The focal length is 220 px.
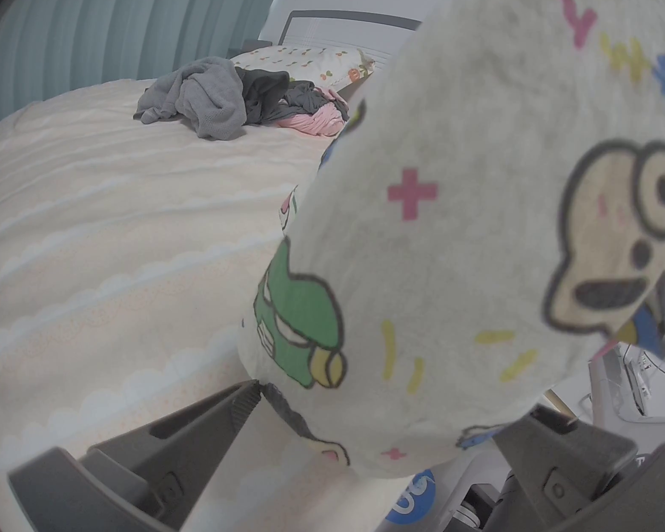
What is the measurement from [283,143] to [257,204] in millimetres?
230

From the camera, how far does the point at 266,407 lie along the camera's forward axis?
0.108 meters

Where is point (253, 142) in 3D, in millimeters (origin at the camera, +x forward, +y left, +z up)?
(351, 141, 213)

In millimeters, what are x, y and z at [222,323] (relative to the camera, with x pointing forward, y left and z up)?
(133, 71, -36)

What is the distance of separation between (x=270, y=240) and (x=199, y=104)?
29.8 cm

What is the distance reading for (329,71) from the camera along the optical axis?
1.955ft

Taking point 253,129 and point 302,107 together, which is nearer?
point 253,129

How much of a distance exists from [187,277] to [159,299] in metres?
0.025

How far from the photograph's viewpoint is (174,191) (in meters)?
0.203

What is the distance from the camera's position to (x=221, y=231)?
0.187 m

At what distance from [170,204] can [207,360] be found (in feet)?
0.524

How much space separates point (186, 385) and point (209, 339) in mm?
31

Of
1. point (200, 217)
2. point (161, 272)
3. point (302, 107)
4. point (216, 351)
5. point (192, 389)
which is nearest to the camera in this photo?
point (192, 389)

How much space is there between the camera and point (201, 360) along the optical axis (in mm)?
113

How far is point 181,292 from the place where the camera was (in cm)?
13.9

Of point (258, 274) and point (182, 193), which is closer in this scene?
point (258, 274)

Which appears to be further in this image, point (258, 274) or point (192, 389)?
point (258, 274)

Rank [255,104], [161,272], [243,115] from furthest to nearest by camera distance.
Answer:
[255,104], [243,115], [161,272]

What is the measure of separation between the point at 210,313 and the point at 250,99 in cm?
44.2

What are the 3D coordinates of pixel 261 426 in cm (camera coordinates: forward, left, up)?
(10.0, 4.0, -8.4)

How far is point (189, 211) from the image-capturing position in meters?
0.190

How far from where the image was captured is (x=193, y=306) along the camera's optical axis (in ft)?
0.443

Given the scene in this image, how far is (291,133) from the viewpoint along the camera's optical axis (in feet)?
1.506
